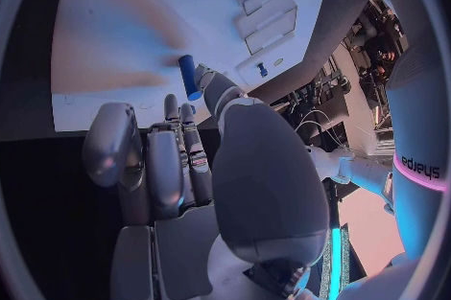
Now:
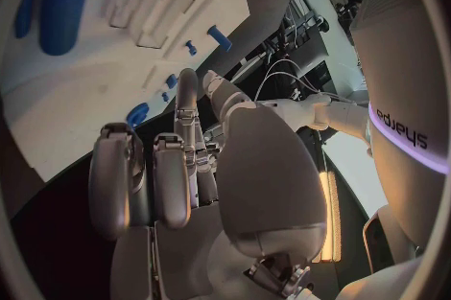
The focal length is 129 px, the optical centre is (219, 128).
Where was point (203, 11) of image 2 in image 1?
[284, 41]
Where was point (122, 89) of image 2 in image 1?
hidden
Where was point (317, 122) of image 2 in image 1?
[340, 175]
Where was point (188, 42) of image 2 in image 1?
[260, 64]
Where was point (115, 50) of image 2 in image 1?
[216, 31]
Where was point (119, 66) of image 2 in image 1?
[206, 51]
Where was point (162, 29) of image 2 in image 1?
[263, 38]
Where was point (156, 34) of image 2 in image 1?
[258, 40]
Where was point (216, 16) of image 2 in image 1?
[286, 51]
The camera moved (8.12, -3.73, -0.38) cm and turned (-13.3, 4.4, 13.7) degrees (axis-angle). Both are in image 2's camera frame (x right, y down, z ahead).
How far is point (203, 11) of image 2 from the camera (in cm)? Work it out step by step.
Same point in image 1: (284, 41)
Lens distortion: too large to triangulate
Depth ≈ 15.5 cm
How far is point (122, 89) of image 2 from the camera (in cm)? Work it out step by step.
Same point in image 1: hidden, so can't triangulate
Depth ≈ 17.1 cm
